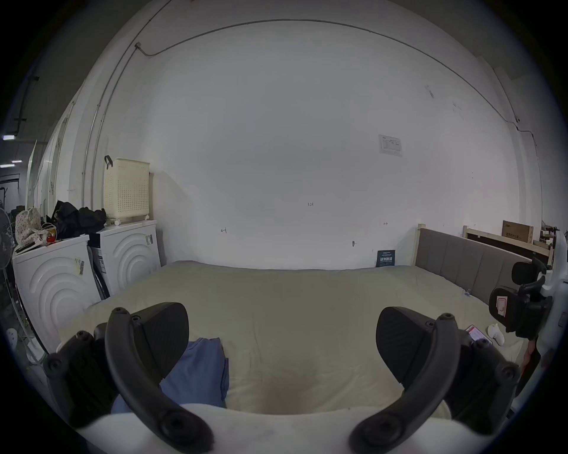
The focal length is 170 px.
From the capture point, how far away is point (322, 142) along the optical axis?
109.7 cm

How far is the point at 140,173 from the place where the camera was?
3.276 ft

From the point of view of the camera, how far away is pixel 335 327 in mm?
551

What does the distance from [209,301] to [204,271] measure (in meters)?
0.399

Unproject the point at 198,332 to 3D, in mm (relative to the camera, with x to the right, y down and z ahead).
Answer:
(-309, 377, 478)

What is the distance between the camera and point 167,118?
1.075m

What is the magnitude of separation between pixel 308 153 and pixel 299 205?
1.256 feet

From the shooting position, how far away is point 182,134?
110.5 cm

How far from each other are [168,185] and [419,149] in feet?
7.221

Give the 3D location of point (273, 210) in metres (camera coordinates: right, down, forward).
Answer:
(-0.077, -0.120, 1.177)

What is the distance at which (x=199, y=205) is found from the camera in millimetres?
1192

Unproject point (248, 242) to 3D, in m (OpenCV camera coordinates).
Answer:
(-0.265, 0.112, 1.213)

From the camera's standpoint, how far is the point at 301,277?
3.394 feet

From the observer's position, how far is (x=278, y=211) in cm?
117.6

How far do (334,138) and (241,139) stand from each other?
68.2 centimetres

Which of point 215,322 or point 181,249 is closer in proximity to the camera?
point 215,322

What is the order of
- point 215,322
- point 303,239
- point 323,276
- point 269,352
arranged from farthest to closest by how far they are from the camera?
1. point 303,239
2. point 323,276
3. point 215,322
4. point 269,352

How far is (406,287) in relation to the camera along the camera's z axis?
0.772 m

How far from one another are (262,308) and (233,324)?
0.522ft

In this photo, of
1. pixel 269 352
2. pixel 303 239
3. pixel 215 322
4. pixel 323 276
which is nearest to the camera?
pixel 269 352

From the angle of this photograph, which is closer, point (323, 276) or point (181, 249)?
point (323, 276)

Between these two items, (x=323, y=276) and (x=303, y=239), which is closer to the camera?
(x=323, y=276)

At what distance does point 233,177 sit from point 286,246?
633mm
